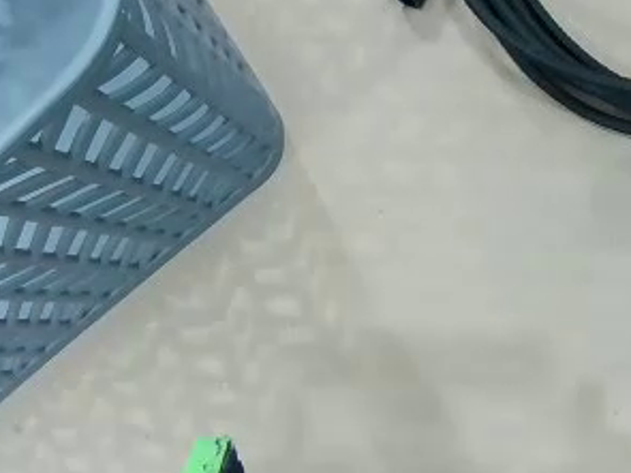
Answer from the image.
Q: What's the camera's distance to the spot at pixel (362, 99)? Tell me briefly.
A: Maybe 10.2 inches.
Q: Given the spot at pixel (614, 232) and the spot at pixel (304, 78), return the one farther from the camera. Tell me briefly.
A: The spot at pixel (304, 78), it's more distant.
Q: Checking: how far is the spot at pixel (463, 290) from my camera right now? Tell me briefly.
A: Approximately 9.5 inches.
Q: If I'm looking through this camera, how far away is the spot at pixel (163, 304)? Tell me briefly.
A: I'd say 10.7 inches.
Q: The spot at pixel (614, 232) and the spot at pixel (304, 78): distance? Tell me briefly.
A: They're about 4.6 inches apart.
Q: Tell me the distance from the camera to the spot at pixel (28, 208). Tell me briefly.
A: About 7.0 inches from the camera.
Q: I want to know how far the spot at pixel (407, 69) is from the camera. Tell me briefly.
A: The depth is 10.0 inches.
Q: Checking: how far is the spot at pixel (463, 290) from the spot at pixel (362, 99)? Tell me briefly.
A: Close to 2.9 inches.
